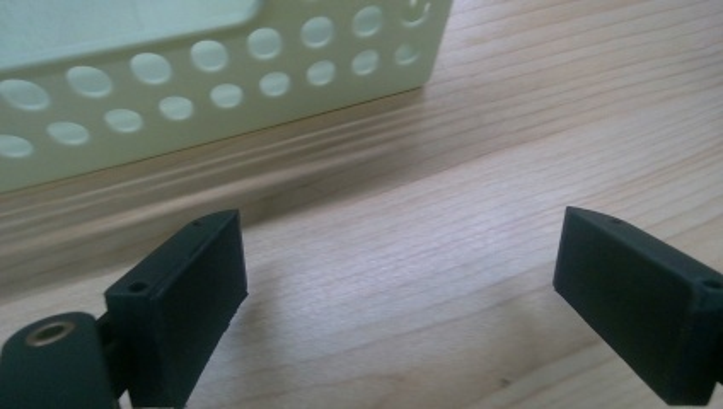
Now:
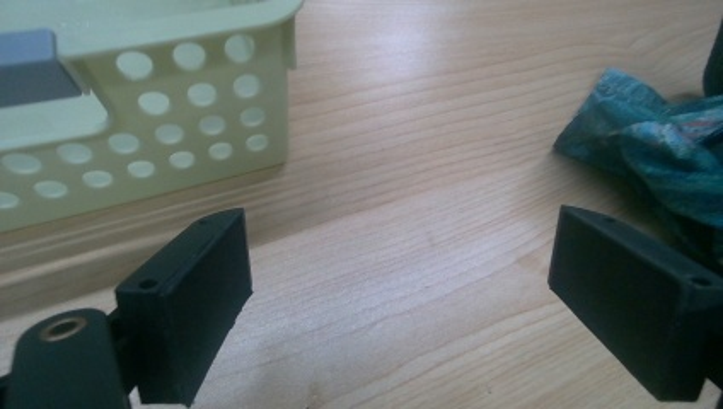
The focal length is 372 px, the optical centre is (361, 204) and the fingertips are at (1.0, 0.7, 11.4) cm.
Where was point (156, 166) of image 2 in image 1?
[289, 83]
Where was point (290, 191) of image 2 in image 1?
[438, 119]
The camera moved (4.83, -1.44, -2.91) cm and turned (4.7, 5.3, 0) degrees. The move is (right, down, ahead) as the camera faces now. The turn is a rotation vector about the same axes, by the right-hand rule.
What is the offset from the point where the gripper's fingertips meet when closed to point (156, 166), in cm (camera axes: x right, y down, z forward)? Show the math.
Same point in image 1: (289, 83)
Lens distortion: small
With the camera's turn undone = (289, 83) rotated by (-4.7, -5.3, 0) degrees = (255, 114)
Parallax in x = 255 − 156 = 99 px
Pixels from centre = 255 − 361 = -106 px
Depth = (focal length × move right − pixels from centre × move ahead) ÷ parallax = (372 × 4.83 − (-106) × (-2.91)) ÷ 99 = (1796.76 − 308.46) ÷ 99 = 1488.3 ÷ 99 = 15.0 cm
Right of the camera = (x − centre x) × depth ÷ focal length = (156 − 361) × 15.0 ÷ 372 = -8.3 cm
Down from the camera = (y − centre y) × depth ÷ focal length = (166 − 204) × 15.0 ÷ 372 = -1.5 cm
From the fingertips = (right, down, depth) − fingertips = (-8.3, -1.5, 15.0) − (1.0, 0.7, 11.4) = (-9.3, -2.2, 3.6) cm
Would closing now pinch that exact spot? no
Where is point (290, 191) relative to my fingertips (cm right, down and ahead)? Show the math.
Same point in image 1: (438, 119)
Lens distortion: small
With the camera's turn undone = (438, 119) rotated by (-4.7, -5.3, 0) degrees = (402, 152)
Parallax in x = 402 − 290 = 112 px
Pixels from centre = 402 − 361 = 41 px
Depth = (focal length × move right − pixels from centre × move ahead) ÷ parallax = (372 × 4.83 − 41 × (-2.91)) ÷ 112 = (1796.76 − (-119.31)) ÷ 112 = 1916.07 ÷ 112 = 17.1 cm
Right of the camera = (x − centre x) × depth ÷ focal length = (290 − 361) × 17.1 ÷ 372 = -3.3 cm
Down from the camera = (y − centre y) × depth ÷ focal length = (191 − 204) × 17.1 ÷ 372 = -0.6 cm
From the fingertips = (right, down, depth) − fingertips = (-3.3, -0.6, 17.1) − (1.0, 0.7, 11.4) = (-4.3, -1.3, 5.7) cm
Would closing now pinch that exact spot? no
